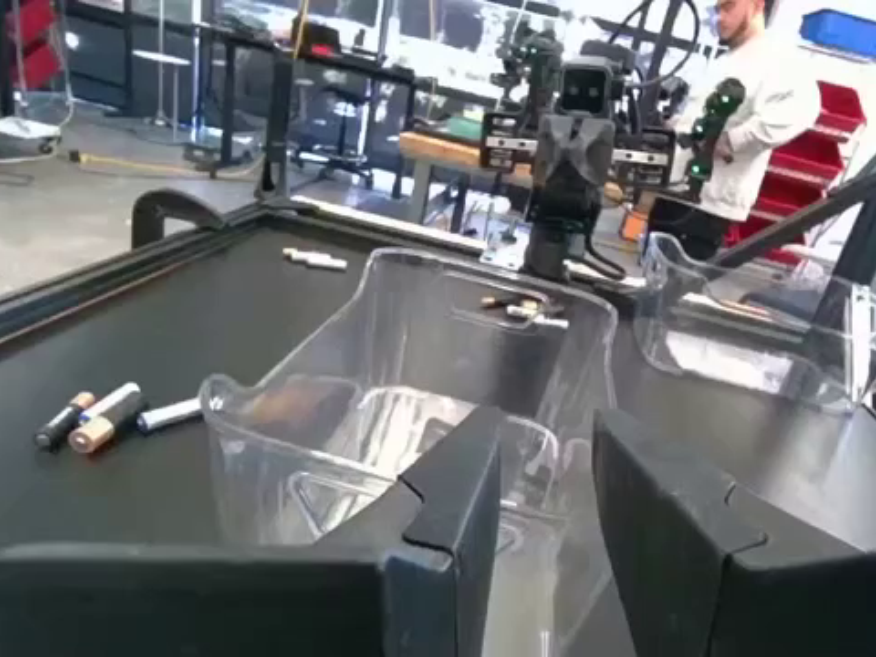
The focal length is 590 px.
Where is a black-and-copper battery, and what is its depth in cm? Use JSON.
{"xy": [52, 437], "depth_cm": 28.3}
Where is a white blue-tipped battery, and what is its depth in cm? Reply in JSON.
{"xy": [181, 411], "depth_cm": 31.9}
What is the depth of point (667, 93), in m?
0.546
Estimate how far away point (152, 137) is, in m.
3.722
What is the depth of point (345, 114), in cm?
320.5
